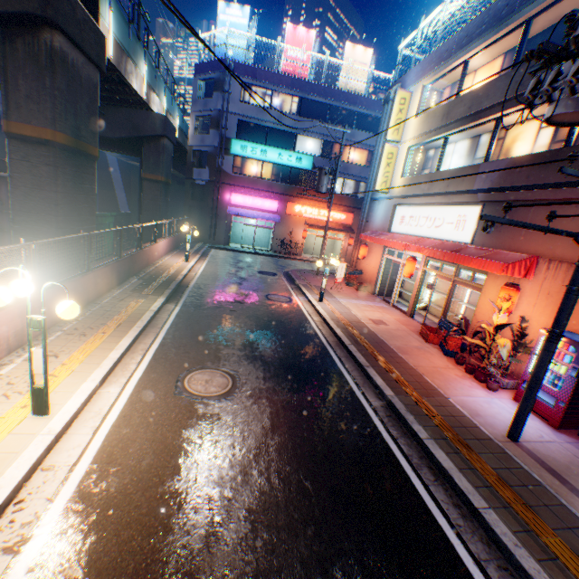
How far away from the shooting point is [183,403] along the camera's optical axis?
5.75 metres

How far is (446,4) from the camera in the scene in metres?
14.0

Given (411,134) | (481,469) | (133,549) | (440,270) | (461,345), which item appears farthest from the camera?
(411,134)

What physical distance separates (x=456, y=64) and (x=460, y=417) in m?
14.7

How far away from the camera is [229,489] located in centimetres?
416

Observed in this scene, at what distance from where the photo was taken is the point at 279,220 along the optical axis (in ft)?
92.8

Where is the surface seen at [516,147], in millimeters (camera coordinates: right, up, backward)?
(8232, 5143, -10516)

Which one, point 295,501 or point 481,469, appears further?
point 481,469

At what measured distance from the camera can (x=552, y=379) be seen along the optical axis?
22.8ft

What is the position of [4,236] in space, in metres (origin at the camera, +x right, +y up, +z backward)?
(-8.15, 1.52, -8.30)

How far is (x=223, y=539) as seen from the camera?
11.6 ft

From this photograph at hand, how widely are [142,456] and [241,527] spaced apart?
6.15 feet

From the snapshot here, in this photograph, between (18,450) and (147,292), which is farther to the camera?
(147,292)

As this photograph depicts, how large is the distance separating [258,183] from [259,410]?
2523 centimetres

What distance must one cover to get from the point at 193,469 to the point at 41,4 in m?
12.4

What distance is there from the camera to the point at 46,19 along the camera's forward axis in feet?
26.8

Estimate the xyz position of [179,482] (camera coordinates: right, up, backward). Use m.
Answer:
(-1.57, -2.76, -4.14)

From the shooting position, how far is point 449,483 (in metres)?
4.84

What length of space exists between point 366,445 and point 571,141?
10761 mm

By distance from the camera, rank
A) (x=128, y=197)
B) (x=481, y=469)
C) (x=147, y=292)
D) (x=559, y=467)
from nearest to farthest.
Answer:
(x=481, y=469), (x=559, y=467), (x=147, y=292), (x=128, y=197)

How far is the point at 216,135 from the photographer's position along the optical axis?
26.0 meters

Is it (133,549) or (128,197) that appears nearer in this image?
(133,549)

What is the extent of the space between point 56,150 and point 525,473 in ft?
48.3
